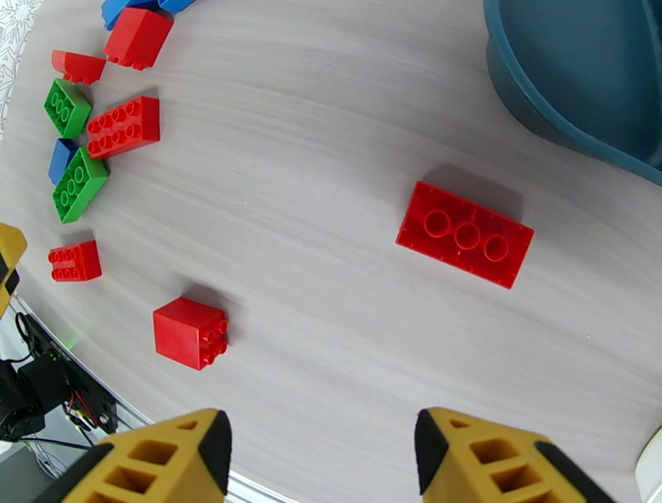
1. With the gripper at the image centre, which of its sides is less likely to bump the three-stud red brick seen at column 466, row 233, left or right?
left
2. Would turning the camera left reduce the error in centring the teal tub seen at column 579, row 83?
no
